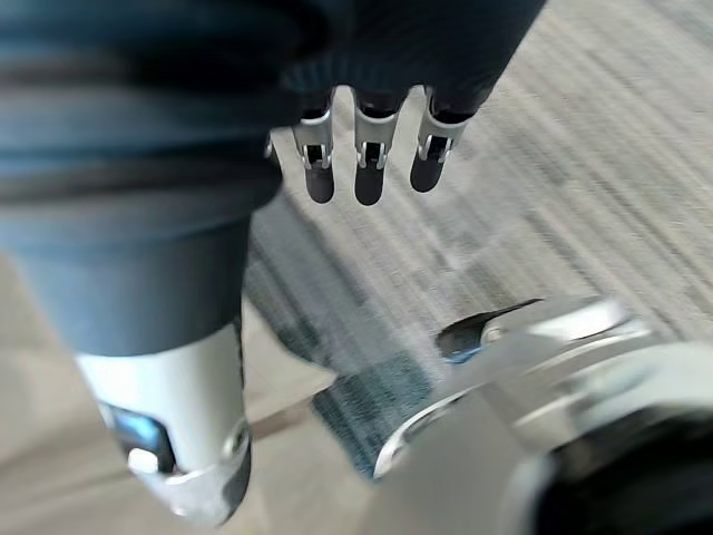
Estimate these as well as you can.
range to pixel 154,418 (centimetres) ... 8
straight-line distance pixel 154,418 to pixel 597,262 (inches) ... 24
